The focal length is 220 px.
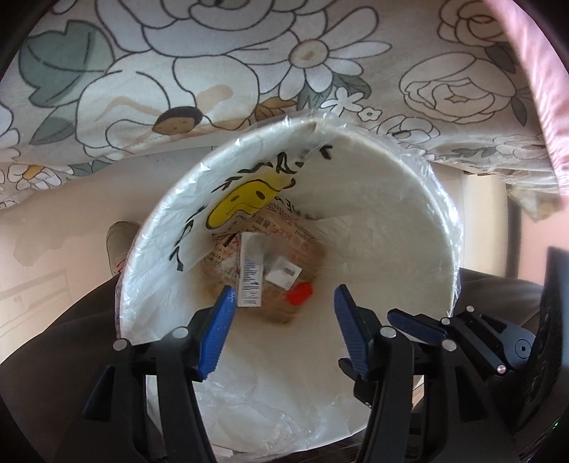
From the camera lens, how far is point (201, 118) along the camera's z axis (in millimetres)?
90

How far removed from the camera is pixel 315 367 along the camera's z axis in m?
0.23

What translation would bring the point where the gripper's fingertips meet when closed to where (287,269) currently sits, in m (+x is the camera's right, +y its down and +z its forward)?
(0.000, 0.016, 0.198)

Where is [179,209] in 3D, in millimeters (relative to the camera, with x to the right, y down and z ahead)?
(-56, -14, 103)

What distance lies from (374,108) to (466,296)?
0.25 metres

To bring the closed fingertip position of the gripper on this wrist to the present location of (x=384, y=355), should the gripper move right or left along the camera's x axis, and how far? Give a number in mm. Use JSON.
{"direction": "right", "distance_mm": 35}

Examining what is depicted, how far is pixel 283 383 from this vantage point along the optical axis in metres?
0.20

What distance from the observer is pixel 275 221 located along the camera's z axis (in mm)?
338

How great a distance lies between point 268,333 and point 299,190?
215 mm

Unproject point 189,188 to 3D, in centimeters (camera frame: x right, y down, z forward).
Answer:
(-4.5, -2.2, 9.1)

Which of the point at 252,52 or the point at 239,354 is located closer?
the point at 252,52

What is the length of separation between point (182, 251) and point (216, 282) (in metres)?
0.17

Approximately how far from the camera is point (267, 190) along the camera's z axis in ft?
0.63

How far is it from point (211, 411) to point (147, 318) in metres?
0.09

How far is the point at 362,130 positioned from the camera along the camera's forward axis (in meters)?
0.11

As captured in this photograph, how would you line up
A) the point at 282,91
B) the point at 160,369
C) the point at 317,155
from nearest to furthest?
the point at 160,369
the point at 282,91
the point at 317,155

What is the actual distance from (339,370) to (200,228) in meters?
0.22

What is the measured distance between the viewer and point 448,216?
128mm

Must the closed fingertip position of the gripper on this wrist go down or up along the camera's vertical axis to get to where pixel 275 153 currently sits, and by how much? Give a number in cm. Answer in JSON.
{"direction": "up", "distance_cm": 8.6}

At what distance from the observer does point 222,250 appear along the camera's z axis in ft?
1.14

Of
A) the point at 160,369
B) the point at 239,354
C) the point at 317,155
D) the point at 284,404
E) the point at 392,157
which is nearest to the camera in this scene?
the point at 160,369

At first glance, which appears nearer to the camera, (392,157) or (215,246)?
(392,157)

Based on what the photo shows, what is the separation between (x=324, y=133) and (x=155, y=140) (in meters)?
0.09

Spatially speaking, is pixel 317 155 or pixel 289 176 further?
pixel 289 176

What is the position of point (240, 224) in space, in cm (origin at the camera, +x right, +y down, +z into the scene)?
(-6.8, -1.8, 30.9)

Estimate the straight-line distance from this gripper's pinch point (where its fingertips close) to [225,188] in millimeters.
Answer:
89

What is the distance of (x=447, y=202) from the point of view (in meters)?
0.12
